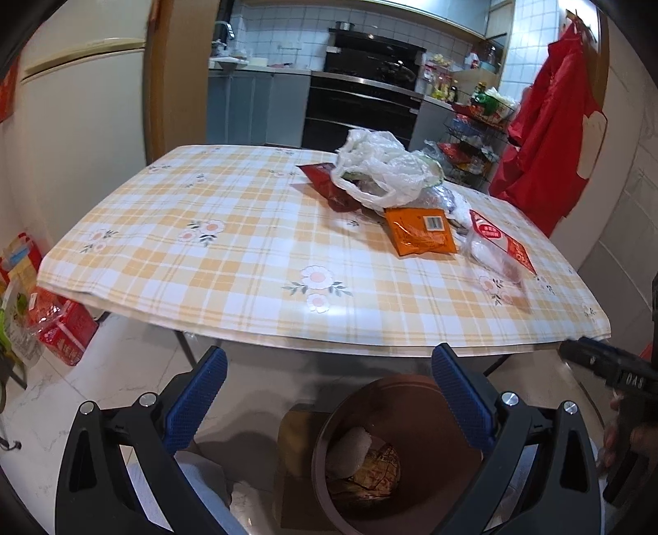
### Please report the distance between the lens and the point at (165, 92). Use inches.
Approx. 22.5 in

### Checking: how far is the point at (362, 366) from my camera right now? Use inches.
Approx. 29.4 in

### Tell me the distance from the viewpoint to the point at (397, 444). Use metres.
Approx. 0.406 m

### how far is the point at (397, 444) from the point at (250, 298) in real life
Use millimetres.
Approx. 412 mm

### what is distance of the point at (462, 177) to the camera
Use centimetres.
Approx. 142.1 cm

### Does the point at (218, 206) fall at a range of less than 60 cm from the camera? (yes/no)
Yes

